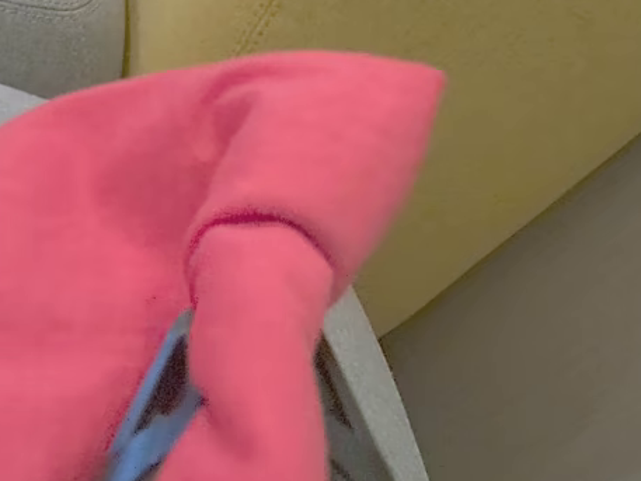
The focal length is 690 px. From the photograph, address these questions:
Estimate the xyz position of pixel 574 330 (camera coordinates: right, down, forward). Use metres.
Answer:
(0.181, 0.065, 0.519)

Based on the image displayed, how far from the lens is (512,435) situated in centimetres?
54.6

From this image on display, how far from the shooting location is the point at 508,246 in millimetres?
565

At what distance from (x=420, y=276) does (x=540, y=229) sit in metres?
0.10

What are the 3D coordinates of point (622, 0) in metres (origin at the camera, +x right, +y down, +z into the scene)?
(0.159, -0.128, 0.393)

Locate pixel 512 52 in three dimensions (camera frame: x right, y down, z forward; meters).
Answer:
(0.106, -0.105, 0.405)

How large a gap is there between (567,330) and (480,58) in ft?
0.74

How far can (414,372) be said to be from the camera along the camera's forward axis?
2.037 feet

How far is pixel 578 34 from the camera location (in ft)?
1.33

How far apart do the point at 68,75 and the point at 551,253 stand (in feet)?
1.20

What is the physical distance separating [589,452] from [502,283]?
0.14 metres

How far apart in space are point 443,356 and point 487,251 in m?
0.10

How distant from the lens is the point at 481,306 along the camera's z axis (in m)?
0.58

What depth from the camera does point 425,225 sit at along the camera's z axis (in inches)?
20.00

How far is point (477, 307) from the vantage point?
58.1cm

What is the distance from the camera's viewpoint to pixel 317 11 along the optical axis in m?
0.37

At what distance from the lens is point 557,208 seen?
0.54 metres
